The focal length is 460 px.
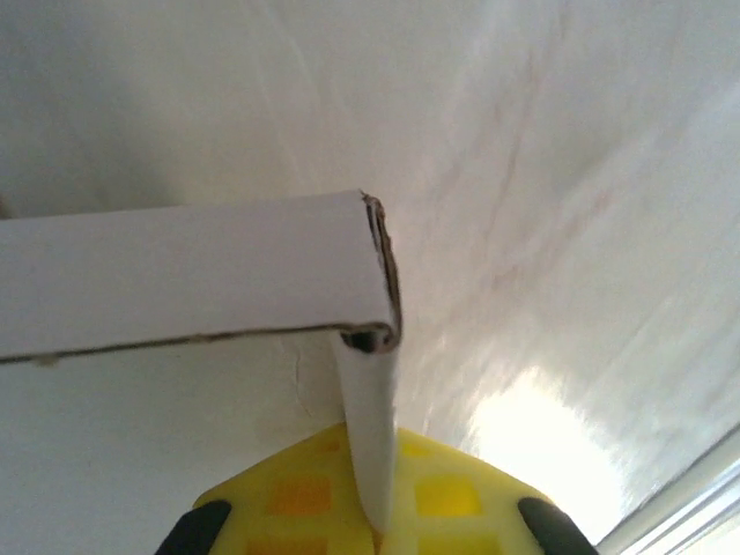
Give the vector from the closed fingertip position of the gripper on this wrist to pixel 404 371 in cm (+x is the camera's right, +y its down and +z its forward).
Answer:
(0.8, -1.2, 1.8)

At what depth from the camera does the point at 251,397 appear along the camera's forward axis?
103 mm

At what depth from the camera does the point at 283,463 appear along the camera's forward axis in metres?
0.07

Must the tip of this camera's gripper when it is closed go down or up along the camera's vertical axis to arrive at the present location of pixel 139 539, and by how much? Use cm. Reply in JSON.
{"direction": "down", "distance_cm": 3.9}

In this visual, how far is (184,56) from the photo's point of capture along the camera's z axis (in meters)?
0.06

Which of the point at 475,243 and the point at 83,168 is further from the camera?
the point at 475,243

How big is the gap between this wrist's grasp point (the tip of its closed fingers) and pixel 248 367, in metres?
0.03

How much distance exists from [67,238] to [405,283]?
0.06 meters

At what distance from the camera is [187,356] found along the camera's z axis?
9.2cm

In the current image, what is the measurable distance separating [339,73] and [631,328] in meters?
0.10

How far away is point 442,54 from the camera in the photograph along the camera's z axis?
0.07 metres

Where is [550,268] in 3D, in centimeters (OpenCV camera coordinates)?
(4.2, -0.2, 10.2)

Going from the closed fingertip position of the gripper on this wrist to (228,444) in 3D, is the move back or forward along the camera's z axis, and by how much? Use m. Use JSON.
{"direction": "forward", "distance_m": 0.018}

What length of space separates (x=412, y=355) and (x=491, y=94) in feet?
0.20

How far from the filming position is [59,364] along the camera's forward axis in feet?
0.28

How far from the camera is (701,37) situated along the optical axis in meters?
0.08

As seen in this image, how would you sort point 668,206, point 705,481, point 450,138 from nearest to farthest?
point 450,138 < point 668,206 < point 705,481

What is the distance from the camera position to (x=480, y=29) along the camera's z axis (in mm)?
68

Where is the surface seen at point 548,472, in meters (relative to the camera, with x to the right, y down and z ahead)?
(0.067, 0.070, 0.164)

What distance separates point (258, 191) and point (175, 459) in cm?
7.4

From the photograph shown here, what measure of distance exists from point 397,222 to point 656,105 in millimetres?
52

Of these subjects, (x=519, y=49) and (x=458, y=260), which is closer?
(x=519, y=49)

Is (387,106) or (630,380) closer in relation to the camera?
(387,106)

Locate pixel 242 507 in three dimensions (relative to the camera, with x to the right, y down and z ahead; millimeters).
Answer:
(-17, 31, 62)

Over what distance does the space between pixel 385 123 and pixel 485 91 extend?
1.7 centimetres

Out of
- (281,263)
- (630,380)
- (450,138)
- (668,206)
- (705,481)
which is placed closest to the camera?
(281,263)

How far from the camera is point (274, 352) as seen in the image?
0.10 meters
